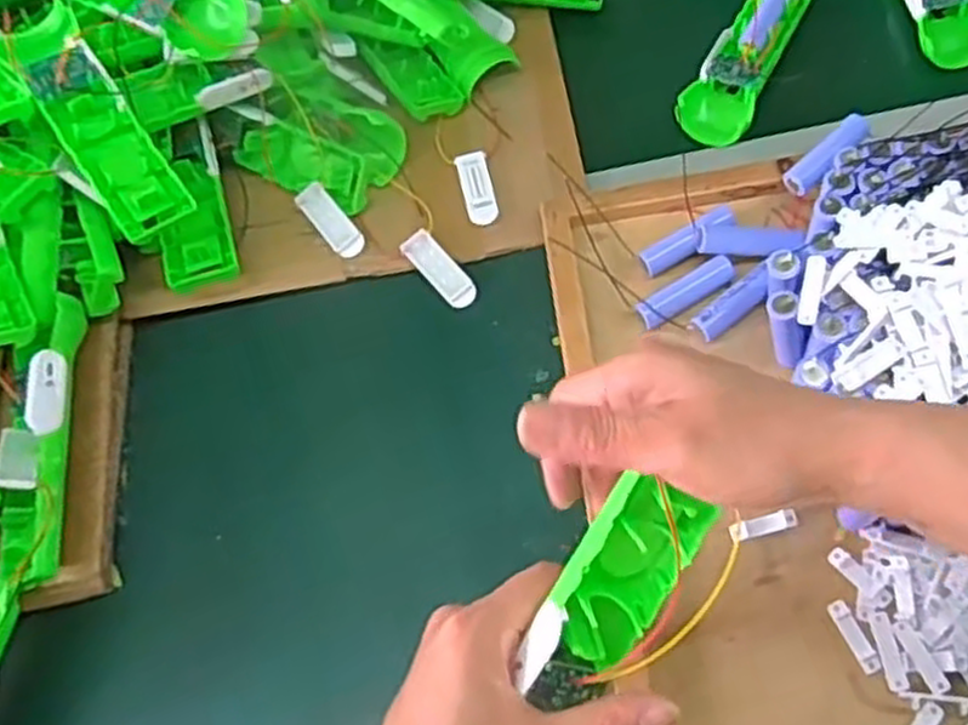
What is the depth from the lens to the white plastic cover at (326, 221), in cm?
60.2
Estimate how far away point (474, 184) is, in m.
0.610
